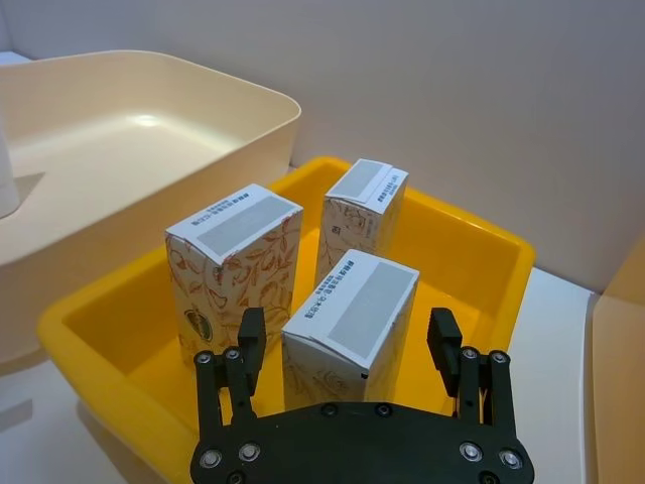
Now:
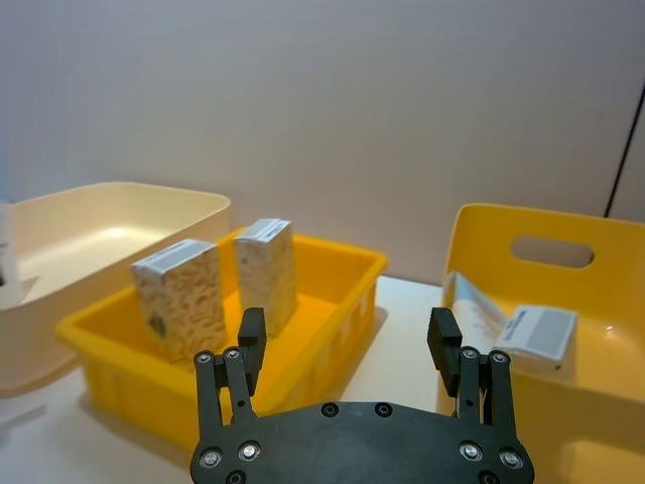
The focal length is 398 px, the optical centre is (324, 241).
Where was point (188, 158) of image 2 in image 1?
[252, 34]
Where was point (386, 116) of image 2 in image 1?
[582, 17]
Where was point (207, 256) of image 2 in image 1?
[286, 227]
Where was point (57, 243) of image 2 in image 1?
[73, 126]
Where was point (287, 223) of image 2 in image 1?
[403, 176]
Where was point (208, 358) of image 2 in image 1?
on the gripper
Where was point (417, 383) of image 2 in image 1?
[553, 451]
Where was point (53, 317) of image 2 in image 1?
[44, 281]
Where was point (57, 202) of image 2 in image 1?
[73, 69]
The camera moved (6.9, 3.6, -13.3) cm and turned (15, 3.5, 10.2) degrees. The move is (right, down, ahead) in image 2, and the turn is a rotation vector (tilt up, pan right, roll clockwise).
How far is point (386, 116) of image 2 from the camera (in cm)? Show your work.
In image 1: (582, 17)
Lens distortion: small
Without the rotation = (582, 17) rotated by (-15, -3.5, -10.2) degrees = (495, 110)
Disparity in x = 495 - 386 = 109 px
Pixels from centre = 495 - 324 = 171 px
Depth = (focal length * move right - pixels from centre * move ahead) / disparity = (398 * 6.9 - 171 * (-13.3)) / 109 = (2746.2 - (-2274.3)) / 109 = 5020.5 / 109 = 46.1 cm
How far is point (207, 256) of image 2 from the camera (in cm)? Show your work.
In image 1: (286, 227)
Lens distortion: small
Without the rotation = (286, 227) rotated by (-15, -3.5, -10.2) degrees = (267, 342)
Disparity in y = 342 - 256 = 86 px
Pixels from centre = 342 - 241 = 101 px
Depth = (focal length * move down - pixels from centre * move ahead) / disparity = (398 * 3.6 - 101 * (-13.3)) / 86 = (1432.8 - (-1343.3)) / 86 = 2776.1 / 86 = 32.3 cm
